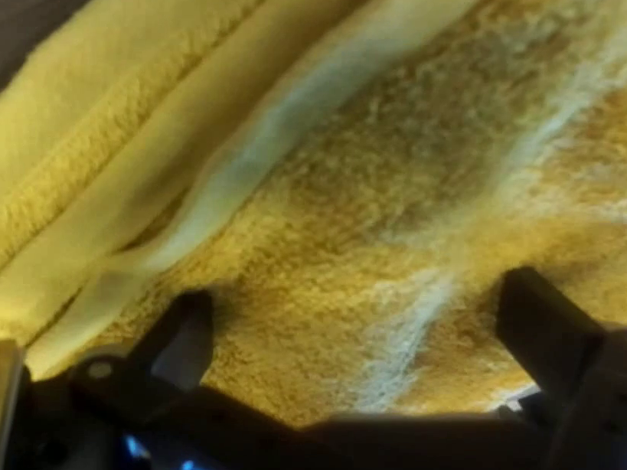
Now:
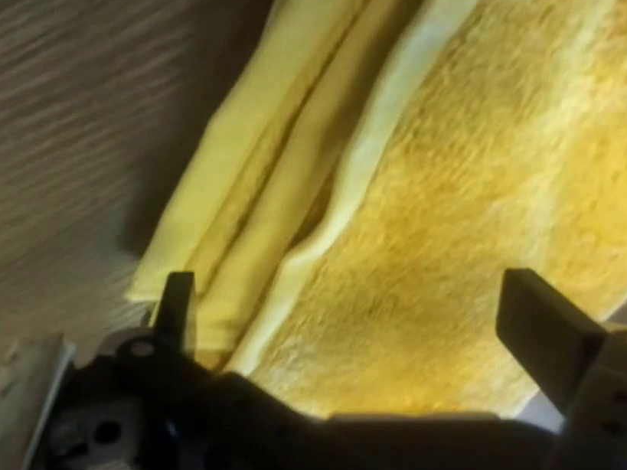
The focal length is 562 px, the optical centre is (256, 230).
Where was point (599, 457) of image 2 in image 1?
on the gripper
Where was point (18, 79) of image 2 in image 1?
out of view
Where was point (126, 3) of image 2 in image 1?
out of view
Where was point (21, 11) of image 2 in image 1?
out of view
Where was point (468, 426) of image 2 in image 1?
on the gripper
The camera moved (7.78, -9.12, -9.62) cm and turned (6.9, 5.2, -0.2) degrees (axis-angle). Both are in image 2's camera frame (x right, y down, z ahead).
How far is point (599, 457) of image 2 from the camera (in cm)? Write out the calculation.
In image 1: it moves with the camera, so can't triangulate
Depth by eye ≈ 7.5 cm
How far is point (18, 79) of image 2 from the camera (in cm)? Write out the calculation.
In image 1: out of view, so can't triangulate
Depth by eye ≈ 14.0 cm
